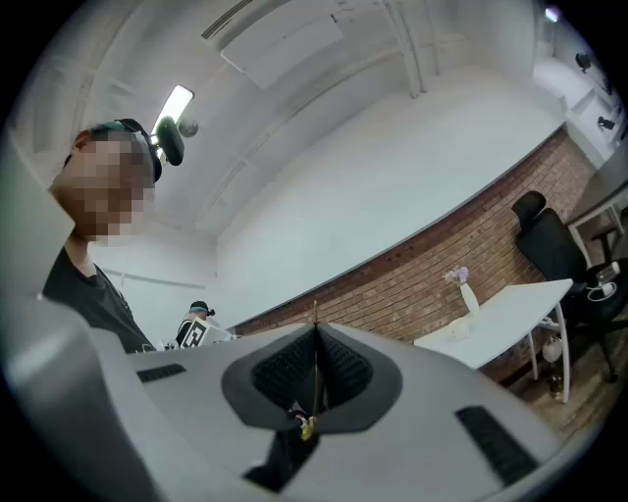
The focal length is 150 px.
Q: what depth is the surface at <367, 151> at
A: The camera is 129.3 centimeters from the surface at <367, 151>.
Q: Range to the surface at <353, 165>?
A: 134.3 centimeters from the camera.
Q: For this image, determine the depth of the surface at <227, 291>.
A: Roughly 202.6 centimeters.
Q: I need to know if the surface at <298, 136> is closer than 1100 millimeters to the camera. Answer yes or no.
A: No.
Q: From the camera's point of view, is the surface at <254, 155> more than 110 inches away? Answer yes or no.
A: No.
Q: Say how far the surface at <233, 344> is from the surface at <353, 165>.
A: Around 162.9 centimeters, point to point.
